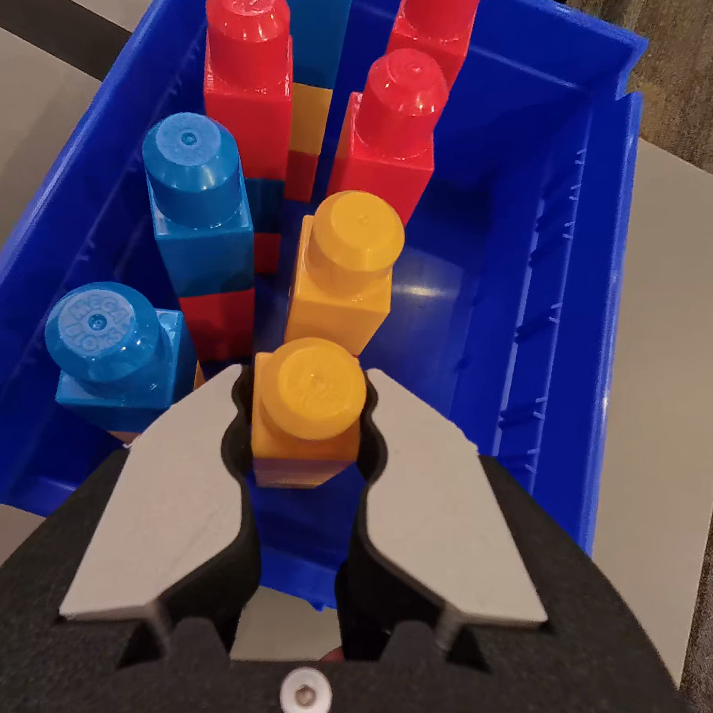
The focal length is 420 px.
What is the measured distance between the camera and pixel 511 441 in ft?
0.641

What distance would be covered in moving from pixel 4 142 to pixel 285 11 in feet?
0.731

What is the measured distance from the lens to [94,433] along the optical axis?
0.189 m

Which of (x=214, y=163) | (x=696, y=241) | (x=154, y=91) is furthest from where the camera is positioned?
(x=696, y=241)

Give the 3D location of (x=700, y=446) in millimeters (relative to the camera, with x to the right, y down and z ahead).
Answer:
(218, 63, 294)

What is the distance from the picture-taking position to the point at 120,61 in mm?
166

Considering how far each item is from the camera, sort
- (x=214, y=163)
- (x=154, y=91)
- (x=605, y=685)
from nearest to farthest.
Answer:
(x=605, y=685) < (x=214, y=163) < (x=154, y=91)

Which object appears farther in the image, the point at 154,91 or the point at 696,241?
the point at 696,241

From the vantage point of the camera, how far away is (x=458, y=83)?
0.270 metres

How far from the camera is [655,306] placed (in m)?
0.329

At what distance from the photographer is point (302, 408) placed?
0.099 m

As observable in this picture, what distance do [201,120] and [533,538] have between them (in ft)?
0.437

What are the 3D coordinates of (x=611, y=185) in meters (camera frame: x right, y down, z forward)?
(0.110, -0.072, 0.213)

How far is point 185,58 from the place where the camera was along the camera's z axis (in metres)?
0.205

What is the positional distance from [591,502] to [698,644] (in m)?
1.280

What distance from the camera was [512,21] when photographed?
9.51 inches

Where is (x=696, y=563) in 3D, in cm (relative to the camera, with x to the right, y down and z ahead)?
(19.9, 12.7, 26.2)

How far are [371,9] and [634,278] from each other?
0.800 feet

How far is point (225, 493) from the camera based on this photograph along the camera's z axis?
0.247 ft

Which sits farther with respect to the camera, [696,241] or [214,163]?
[696,241]

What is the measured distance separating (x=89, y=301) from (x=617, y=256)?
0.639ft

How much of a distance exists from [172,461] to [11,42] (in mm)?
359
